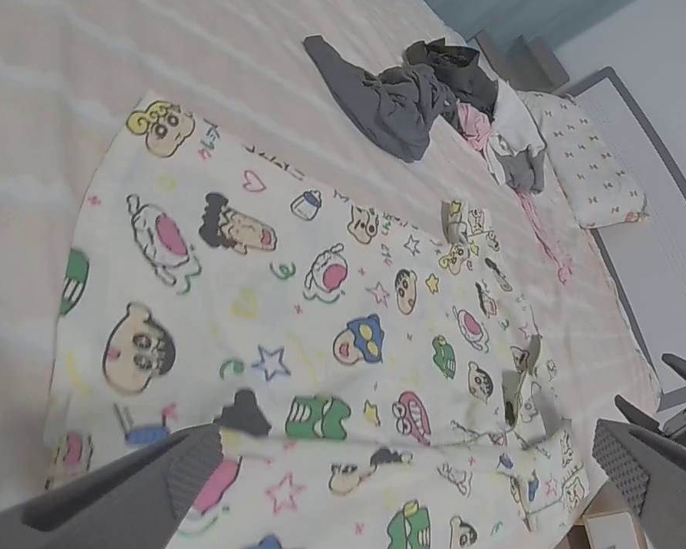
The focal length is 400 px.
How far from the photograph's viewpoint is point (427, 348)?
0.38 m

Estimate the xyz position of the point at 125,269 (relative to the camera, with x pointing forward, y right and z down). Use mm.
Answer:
(221, -126, -1)

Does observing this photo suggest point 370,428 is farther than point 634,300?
No

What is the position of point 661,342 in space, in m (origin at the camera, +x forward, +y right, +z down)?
(1.207, 1.184, 0.285)

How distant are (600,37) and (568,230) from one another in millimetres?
1273

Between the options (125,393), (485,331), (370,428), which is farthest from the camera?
(485,331)

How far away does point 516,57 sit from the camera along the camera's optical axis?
1709 mm

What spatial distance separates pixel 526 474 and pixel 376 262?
262 millimetres

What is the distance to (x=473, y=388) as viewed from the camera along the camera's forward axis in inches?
15.96

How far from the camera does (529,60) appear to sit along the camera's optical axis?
165.4 centimetres

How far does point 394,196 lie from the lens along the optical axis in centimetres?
46.6

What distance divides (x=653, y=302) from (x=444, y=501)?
1.46m

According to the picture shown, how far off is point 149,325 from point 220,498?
0.327ft

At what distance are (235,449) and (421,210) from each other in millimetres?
379

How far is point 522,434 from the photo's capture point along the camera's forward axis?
420mm

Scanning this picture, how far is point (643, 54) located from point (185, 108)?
2.03 meters

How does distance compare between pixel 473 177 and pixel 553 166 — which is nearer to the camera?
pixel 473 177

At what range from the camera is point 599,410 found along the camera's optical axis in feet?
2.22

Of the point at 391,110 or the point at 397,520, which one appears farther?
the point at 391,110

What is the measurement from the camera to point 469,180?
2.214 feet

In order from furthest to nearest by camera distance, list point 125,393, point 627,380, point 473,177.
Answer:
point 627,380 → point 473,177 → point 125,393

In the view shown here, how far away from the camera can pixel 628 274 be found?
1333 millimetres

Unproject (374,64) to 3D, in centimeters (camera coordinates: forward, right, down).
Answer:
(57.8, 4.4, -33.1)
